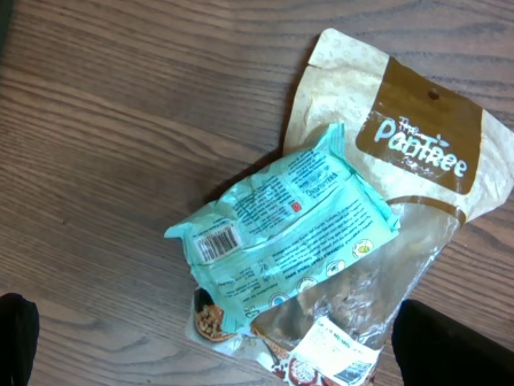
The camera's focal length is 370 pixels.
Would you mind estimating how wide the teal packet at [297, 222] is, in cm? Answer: It measures about 7.4 cm.
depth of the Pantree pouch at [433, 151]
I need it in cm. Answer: The Pantree pouch at [433, 151] sits about 21.0 cm away.
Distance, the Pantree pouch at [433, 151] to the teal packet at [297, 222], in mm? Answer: Somewhere around 86 mm.
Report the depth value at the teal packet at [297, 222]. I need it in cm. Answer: Its depth is about 21.8 cm.
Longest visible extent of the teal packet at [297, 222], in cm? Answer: 11.5 cm or so.
